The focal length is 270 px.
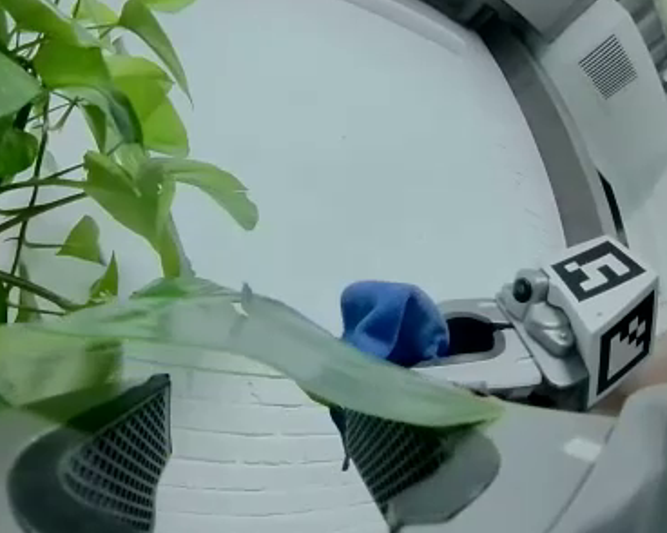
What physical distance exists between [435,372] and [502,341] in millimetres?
61

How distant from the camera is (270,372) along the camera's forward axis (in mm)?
538

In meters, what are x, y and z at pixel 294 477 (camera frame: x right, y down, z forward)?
(-0.059, 0.456, 0.514)

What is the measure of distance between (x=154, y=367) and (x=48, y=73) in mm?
497

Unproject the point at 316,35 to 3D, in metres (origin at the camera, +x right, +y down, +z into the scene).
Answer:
(-0.015, -0.877, 0.856)

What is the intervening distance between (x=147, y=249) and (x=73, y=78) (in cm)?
37.4

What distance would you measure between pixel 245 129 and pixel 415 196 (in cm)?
53.3

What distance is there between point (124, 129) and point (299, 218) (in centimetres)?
47.6

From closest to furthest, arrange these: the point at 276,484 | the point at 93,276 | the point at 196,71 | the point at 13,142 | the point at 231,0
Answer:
the point at 13,142
the point at 93,276
the point at 276,484
the point at 196,71
the point at 231,0

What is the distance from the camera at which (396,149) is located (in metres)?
0.851

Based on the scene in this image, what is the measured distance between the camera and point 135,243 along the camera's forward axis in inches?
17.58

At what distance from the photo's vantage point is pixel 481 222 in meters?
0.963

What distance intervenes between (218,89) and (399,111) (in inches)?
24.91

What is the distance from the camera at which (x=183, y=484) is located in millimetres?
410

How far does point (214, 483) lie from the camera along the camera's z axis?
1.437ft

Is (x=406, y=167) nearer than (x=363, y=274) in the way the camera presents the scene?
No

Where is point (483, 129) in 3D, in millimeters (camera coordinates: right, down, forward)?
(722, -609, 1179)

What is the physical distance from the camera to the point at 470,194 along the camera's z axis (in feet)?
3.198

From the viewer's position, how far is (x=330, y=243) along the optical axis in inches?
26.00

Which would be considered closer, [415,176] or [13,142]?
[13,142]

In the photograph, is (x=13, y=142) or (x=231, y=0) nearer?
(x=13, y=142)

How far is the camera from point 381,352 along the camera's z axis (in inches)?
6.08

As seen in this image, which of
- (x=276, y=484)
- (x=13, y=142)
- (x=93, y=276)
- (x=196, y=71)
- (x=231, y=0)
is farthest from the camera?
(x=231, y=0)
